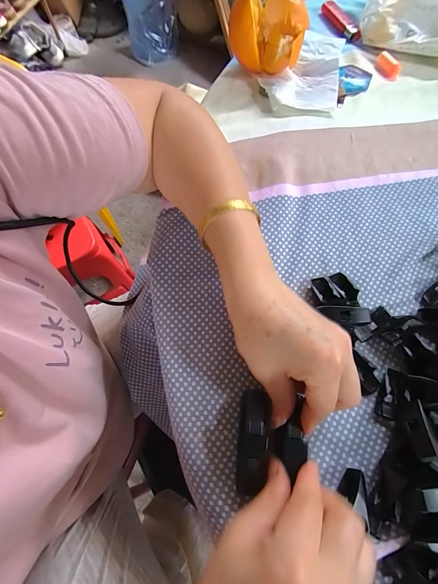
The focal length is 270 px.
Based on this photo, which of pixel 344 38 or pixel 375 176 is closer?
pixel 375 176

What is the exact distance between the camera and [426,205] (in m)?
0.29

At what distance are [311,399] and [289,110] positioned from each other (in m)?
0.34

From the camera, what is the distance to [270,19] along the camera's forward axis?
371 mm

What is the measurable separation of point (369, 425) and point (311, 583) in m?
0.12

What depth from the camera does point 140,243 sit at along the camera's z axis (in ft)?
4.17

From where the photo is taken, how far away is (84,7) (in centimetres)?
211.2

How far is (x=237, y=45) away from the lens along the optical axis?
36.6cm

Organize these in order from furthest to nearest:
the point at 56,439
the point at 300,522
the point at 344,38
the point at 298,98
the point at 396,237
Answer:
the point at 344,38 → the point at 298,98 → the point at 396,237 → the point at 56,439 → the point at 300,522

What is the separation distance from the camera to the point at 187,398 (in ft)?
0.69

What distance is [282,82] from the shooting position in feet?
1.19

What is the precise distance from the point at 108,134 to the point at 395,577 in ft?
1.22

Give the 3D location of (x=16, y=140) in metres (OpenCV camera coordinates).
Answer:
(-0.121, -0.087, 0.181)

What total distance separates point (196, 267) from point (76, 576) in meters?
0.34

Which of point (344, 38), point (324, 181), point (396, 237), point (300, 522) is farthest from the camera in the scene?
point (344, 38)

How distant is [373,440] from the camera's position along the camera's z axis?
0.19 m

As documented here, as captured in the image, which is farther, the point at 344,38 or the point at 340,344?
the point at 344,38

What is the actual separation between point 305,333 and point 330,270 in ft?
0.40

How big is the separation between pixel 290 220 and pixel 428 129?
0.23 m

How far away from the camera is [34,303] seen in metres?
0.21

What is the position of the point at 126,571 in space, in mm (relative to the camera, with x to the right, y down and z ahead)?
(-101, 307, 262)

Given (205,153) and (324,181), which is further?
(324,181)

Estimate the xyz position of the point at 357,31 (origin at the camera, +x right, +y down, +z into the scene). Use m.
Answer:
(0.193, -0.352, 0.411)
